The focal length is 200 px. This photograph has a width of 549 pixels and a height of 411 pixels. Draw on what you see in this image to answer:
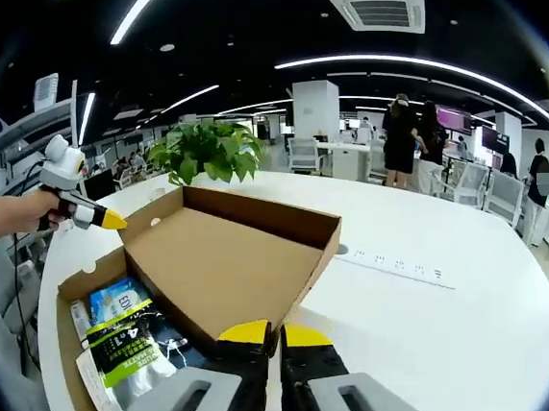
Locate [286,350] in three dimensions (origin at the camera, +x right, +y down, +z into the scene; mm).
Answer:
(5, 62, 71)

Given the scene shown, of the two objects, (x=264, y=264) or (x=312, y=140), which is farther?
(x=312, y=140)

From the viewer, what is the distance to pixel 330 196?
704 mm

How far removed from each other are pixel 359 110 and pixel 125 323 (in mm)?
7000

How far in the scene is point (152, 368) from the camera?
0.366 ft

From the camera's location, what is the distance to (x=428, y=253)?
1.113 ft

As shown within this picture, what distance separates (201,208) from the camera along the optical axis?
0.319m

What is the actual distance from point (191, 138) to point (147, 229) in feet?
1.036

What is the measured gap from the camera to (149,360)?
0.391 ft

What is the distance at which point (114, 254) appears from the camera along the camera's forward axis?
0.252 m

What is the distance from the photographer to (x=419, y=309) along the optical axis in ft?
0.704

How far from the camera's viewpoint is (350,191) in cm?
75.5

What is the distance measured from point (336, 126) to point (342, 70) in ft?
5.398

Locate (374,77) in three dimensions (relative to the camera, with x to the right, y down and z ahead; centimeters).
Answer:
(259.2, -347.4, 412.1)

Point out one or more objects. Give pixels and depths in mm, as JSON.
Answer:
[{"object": "blue packet", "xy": [116, 297], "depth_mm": 228}, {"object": "white power strip", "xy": [395, 267], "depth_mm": 315}, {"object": "lid", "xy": [217, 268], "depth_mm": 206}]

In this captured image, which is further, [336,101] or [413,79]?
[336,101]

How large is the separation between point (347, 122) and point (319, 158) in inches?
138.74

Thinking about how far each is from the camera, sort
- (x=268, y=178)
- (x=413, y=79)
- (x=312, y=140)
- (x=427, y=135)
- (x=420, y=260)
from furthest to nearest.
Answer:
(x=413, y=79) → (x=312, y=140) → (x=427, y=135) → (x=268, y=178) → (x=420, y=260)
